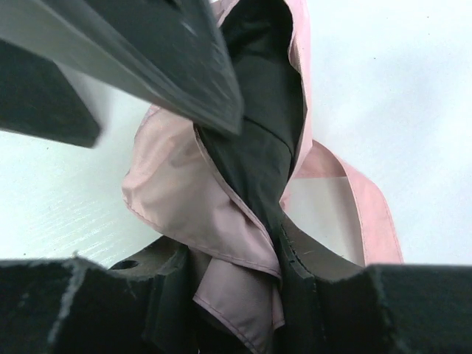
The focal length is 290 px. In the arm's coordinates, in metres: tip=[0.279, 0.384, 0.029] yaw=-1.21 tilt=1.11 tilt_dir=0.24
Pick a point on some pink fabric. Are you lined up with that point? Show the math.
Pink fabric: at (175, 191)
Going straight down, the gripper lands at: (237, 211)
Error right in the picture ≈ -0.032 m
Error up in the picture ≈ 0.000 m
Picture right, in the arm's axes = (cos(yaw), sin(yaw)) = (cos(-1.21), sin(-1.21)) = (0.353, -0.936)
Picture up, in the arm's axes = (-sin(yaw), cos(yaw)) = (0.936, 0.353)
Move = error right * picture right + error up * picture up = -0.032 * (0.353, -0.936) + 0.000 * (0.936, 0.353) = (-0.011, 0.030) m
New position = tip + move = (0.279, 0.384) + (-0.011, 0.030) = (0.268, 0.414) m
Distance to move = sqrt((-0.011)^2 + 0.030^2) = 0.032 m
Lined up (within 0.02 m)? 0.032 >= 0.02, so no
